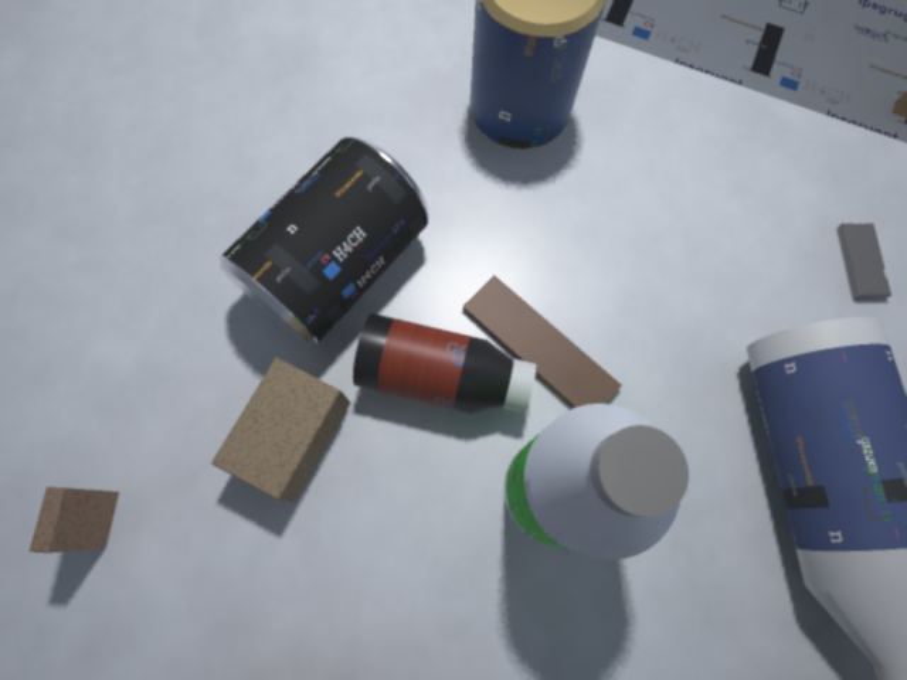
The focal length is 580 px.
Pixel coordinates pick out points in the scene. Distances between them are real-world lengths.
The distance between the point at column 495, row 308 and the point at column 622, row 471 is 194 millimetres.
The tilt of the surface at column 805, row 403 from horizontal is 52°.
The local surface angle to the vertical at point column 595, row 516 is 30°.
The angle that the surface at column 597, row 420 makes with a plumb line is 30°.
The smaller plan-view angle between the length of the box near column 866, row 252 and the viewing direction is 3°.
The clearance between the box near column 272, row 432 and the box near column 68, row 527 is 68 millimetres.
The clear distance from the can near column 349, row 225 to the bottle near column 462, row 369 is 13 millimetres.
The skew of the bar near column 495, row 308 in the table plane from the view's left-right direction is 44°.
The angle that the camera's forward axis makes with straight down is 17°.
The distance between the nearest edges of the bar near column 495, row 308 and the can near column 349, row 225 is 51 millimetres.
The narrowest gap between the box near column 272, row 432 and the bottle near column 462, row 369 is 8 millimetres.
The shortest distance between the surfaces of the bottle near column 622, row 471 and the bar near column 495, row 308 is 15 millimetres.
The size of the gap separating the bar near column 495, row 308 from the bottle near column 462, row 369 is 7 millimetres.
